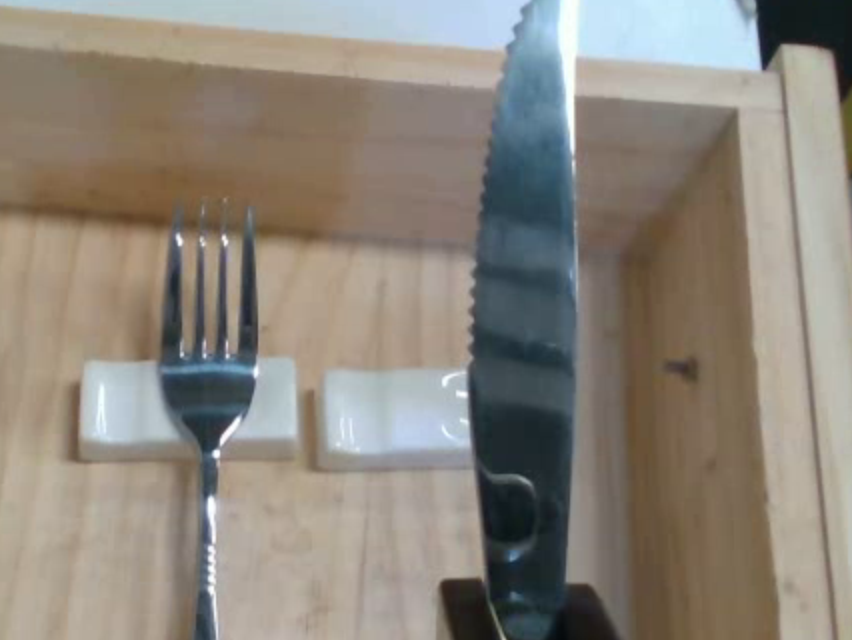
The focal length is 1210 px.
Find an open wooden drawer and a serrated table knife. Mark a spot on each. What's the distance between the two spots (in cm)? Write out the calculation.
Open wooden drawer: pixel (259, 117), depth ≈ 40.6 cm
Serrated table knife: pixel (525, 315), depth ≈ 16.1 cm
Difference in the image plane ≈ 10.4 cm
Depth difference = 40.6 − 16.1 = 24.5 cm
Distance = √(difference in the image plane² + depth difference²) = √(10.4² + 24.5²) = 26.6 cm
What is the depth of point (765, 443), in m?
0.343
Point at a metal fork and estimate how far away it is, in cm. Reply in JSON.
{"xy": [211, 415], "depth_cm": 41.2}
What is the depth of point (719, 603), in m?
0.363
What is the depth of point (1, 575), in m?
0.406
